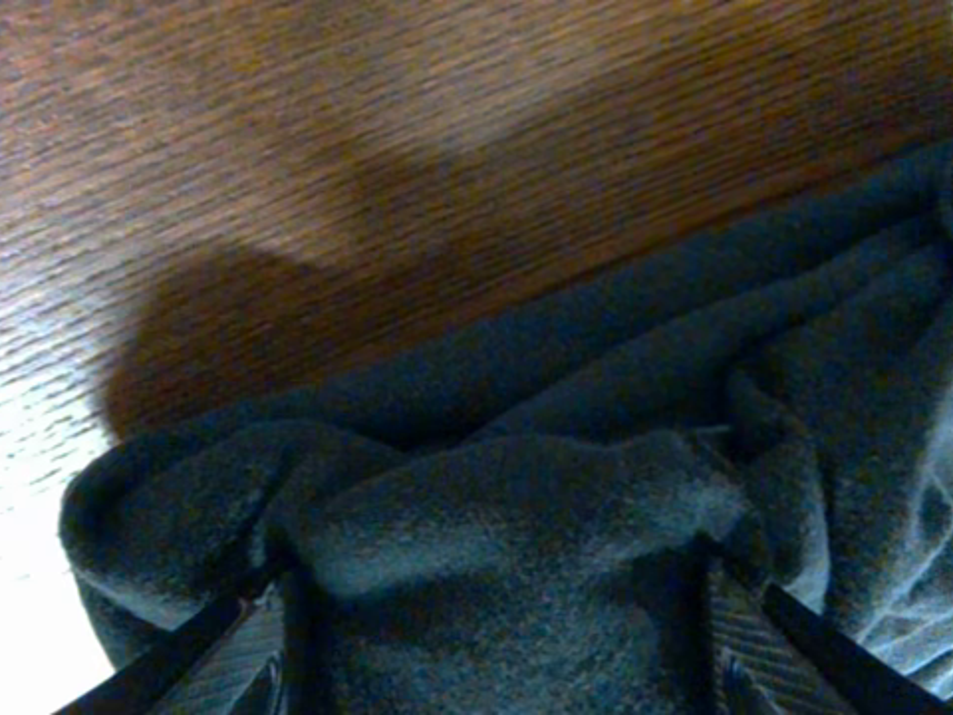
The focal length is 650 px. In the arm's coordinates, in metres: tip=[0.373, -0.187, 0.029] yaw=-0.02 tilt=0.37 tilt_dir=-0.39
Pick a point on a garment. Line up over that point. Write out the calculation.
Garment: at (507, 537)
Spot straight below the gripper: (503, 587)
Offset right in the picture ≈ -0.001 m
Offset up in the picture ≈ 0.016 m
Picture right, in the arm's axes = (cos(yaw), sin(yaw)) = (cos(-0.02), sin(-0.02)) = (1.000, -0.020)
Picture up, in the arm's axes = (-sin(yaw), cos(yaw)) = (0.020, 1.000)
Move = offset right × picture right + offset up × picture up = -0.001 × (1.000, -0.020) + 0.016 × (0.020, 1.000) = (-0.001, 0.016) m
Target = tip + move = (0.373, -0.187) + (-0.001, 0.016) = (0.372, -0.171) m
Distance to move = √((-0.001)² + 0.016²) = 0.016 m
Lined up before the move (within 0.02 m)? 0.016 < 0.02, so yes
